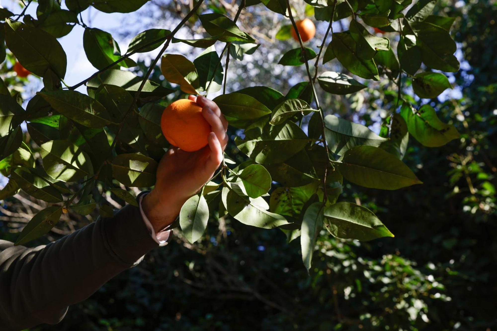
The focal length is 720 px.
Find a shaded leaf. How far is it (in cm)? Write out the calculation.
Location: (375, 169)
Endpoints: (342, 160), (420, 182)
Size in the image = sqrt((420 - 342)^2 + (182 - 160)^2) = 81 px
Physical size ≈ 11.8 cm
Distance from the camera = focal length * physical size / size in the image = 720 * 11.8 / 81 = 104.9 cm
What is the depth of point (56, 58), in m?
1.053
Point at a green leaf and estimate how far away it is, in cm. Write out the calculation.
Location: (128, 83)
Endpoints: (89, 80), (174, 91)
Size in the image = sqrt((174 - 89)^2 + (91 - 80)^2) = 86 px
Physical size ≈ 12.9 cm
Distance from the camera = focal length * physical size / size in the image = 720 * 12.9 / 86 = 108.0 cm
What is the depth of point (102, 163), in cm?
108.6
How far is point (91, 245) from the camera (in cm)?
131.0
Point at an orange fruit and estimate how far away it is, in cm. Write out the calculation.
Location: (185, 125)
Endpoints: (171, 104), (200, 148)
Size in the image = sqrt((200 - 171)^2 + (148 - 104)^2) = 53 px
Physical size ≈ 7.6 cm
Distance from the camera = focal length * physical size / size in the image = 720 * 7.6 / 53 = 103.2 cm
